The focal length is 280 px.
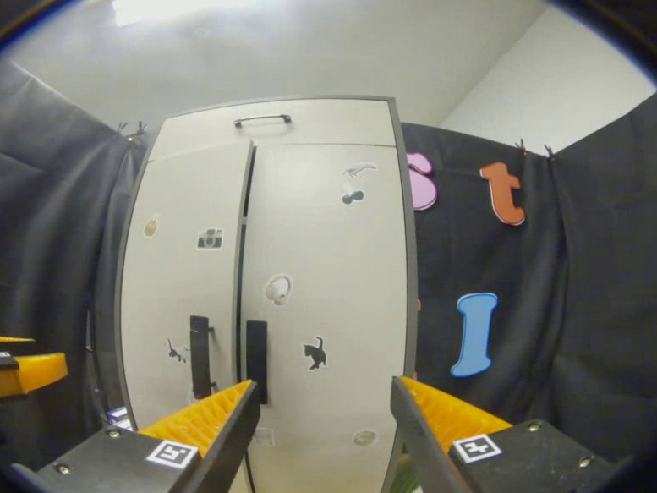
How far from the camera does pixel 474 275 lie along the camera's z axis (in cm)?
77.3

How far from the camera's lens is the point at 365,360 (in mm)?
360

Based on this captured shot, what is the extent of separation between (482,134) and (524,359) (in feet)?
5.406

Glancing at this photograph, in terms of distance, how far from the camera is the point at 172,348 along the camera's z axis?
0.331m

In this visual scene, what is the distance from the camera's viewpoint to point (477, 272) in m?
0.775

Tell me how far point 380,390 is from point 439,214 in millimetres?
651

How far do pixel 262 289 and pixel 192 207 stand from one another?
0.189 meters

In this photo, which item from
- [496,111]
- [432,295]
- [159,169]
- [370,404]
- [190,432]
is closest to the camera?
[190,432]

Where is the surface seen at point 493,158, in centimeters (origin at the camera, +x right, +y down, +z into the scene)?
(64.7, -40.8, 88.0)

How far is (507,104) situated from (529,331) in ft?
5.367

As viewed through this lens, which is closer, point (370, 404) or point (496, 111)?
point (370, 404)

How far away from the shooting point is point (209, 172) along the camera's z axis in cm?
41.2

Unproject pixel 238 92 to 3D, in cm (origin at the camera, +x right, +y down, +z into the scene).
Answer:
(-70.3, -143.7, 178.9)

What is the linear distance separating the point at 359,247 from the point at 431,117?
2.496 meters

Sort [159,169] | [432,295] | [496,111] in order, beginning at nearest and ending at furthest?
1. [159,169]
2. [432,295]
3. [496,111]

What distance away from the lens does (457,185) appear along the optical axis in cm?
83.9

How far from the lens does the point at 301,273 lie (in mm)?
386

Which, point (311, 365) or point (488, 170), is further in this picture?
point (488, 170)

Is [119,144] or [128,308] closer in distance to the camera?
[128,308]

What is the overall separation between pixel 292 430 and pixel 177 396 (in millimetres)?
189

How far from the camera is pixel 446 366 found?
0.715 meters

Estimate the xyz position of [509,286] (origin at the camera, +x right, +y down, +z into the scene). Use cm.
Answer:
(61.6, 13.7, 76.6)

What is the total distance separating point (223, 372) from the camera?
1.040 feet
